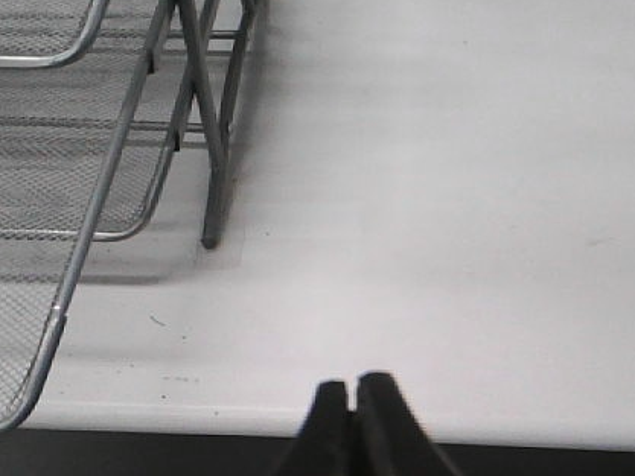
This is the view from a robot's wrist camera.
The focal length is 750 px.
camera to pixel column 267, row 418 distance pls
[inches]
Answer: Roughly 16.4 inches
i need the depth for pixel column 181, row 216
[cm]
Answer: Roughly 50.2 centimetres
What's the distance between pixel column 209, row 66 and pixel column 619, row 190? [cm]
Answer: Roughly 30.9 centimetres
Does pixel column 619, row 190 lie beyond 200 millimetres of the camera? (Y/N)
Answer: Y
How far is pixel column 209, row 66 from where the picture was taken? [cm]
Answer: Roughly 57.3 centimetres
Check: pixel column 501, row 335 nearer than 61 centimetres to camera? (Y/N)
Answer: Y
